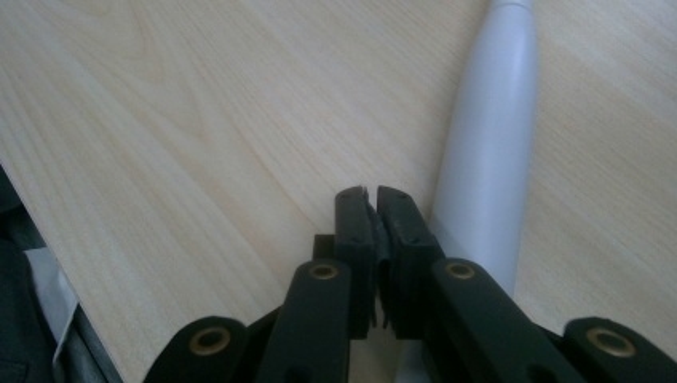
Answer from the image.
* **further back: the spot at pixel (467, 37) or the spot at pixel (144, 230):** the spot at pixel (467, 37)
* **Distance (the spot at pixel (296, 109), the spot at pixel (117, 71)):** 2.9 in
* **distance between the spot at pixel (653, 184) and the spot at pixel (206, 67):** 6.6 in
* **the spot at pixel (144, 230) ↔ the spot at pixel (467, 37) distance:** 5.5 in
